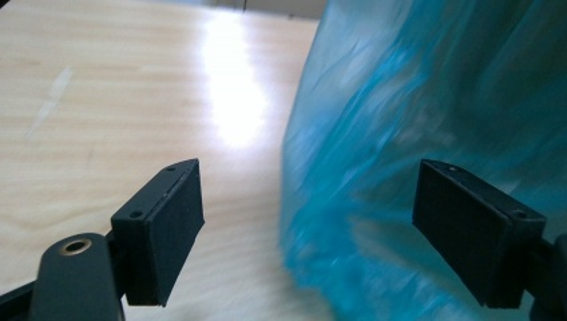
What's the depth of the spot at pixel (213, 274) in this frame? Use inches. 5.4 in
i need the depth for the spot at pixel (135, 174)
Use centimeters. 17.0 cm
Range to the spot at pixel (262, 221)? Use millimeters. 166 mm
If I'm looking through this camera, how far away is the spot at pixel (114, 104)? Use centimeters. 21.3 cm
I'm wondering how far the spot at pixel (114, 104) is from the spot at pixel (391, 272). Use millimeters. 215 mm
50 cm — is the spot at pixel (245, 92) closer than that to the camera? Yes
